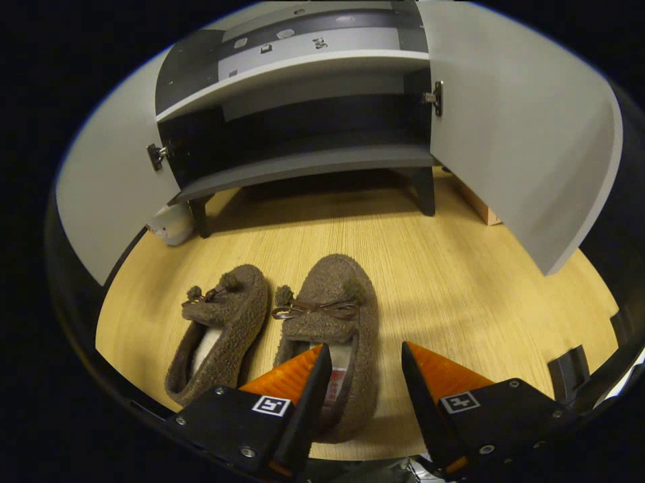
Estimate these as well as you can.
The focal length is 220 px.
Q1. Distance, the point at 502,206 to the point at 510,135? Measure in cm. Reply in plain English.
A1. From the point at 502,206 to the point at 510,135 it is 7.1 cm.

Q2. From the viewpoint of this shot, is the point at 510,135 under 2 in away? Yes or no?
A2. no

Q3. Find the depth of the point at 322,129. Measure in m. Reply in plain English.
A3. The point at 322,129 lies at roughly 0.504 m from the camera.

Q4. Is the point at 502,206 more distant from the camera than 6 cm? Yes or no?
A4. yes

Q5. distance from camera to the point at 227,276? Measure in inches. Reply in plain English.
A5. From the lens, the point at 227,276 is about 8.5 in away.

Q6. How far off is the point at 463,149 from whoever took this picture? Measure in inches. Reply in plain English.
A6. The distance from the camera to the point at 463,149 is 6.9 in.

